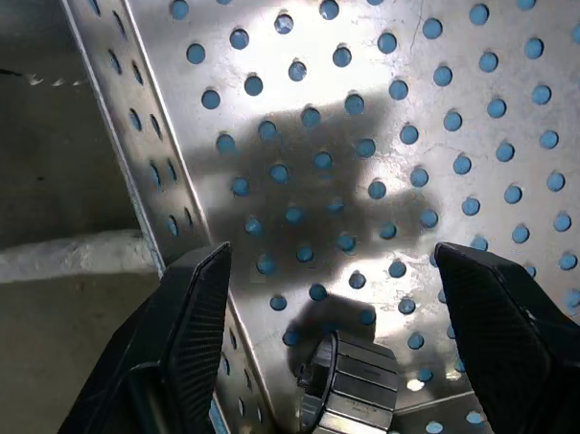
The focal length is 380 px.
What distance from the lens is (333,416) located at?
0.122m

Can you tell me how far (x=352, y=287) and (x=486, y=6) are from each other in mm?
122

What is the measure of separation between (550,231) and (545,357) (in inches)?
4.62

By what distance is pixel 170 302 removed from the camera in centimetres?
7.0

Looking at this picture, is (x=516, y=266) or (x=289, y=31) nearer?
(x=516, y=266)

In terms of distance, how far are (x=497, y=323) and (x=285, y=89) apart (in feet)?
0.366

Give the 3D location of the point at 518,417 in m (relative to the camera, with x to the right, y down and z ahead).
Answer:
(0.041, 0.036, 0.066)

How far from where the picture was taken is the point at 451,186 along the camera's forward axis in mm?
152

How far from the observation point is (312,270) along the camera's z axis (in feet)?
0.520

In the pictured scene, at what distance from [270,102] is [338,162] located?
0.036m

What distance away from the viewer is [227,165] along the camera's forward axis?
0.152 m

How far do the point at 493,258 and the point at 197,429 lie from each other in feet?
0.235

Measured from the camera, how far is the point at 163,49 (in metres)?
0.145

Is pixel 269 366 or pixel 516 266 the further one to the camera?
pixel 269 366

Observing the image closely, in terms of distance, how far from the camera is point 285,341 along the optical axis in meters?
0.163

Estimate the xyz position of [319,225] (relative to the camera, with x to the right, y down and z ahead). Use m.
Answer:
(0.012, 0.004, 0.156)

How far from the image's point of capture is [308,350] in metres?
0.163

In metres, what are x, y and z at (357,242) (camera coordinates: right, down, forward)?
(0.028, 0.011, 0.157)

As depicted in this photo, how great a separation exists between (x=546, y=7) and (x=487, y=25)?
0.076 ft

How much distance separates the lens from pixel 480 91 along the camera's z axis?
146mm

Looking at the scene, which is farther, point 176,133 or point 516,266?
point 176,133
